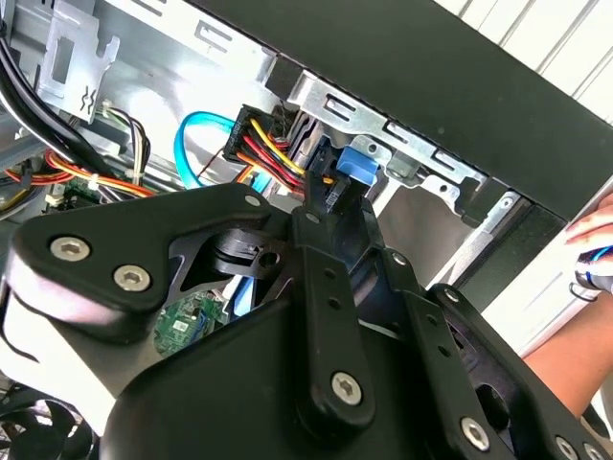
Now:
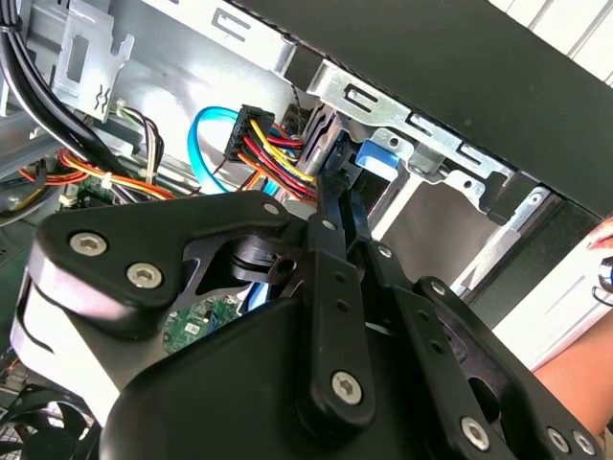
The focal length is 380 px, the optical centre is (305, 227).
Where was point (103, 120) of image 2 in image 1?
[90, 121]
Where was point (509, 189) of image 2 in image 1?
[481, 193]
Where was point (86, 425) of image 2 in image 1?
[75, 423]
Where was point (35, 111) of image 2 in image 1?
[20, 113]
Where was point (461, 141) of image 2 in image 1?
[435, 148]
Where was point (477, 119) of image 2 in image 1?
[450, 128]
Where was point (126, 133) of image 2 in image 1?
[113, 133]
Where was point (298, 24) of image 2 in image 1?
[278, 37]
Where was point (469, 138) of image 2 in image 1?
[443, 146]
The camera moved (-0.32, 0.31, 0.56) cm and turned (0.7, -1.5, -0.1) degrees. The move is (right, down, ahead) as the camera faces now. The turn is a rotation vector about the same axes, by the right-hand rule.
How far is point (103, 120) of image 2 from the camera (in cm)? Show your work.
Match in image 1: (90, 121)
Lens distortion: small
With the camera's turn undone = (90, 121) rotated by (-0.7, 1.5, 0.1) degrees = (104, 127)
Shift in y = 127 - 120 = 7 px, too small to triangulate
Estimated depth ≈ 23.7 cm
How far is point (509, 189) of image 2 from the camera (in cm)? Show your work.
Match in image 1: (481, 193)
Lens distortion: small
With the camera's turn undone = (481, 193) rotated by (-0.7, 1.5, 0.1) degrees = (493, 198)
Shift in x = 493 - 509 = -16 px
Pixels from centre = 493 - 305 = 188 px
Depth = (focal length * move right - pixels from centre * move ahead) / shift = (380 * (-0.32) - 188 * 0.56) / (-16) = (-121.6 - 105.28) / (-16) = -226.88 / (-16) = 14.2 cm
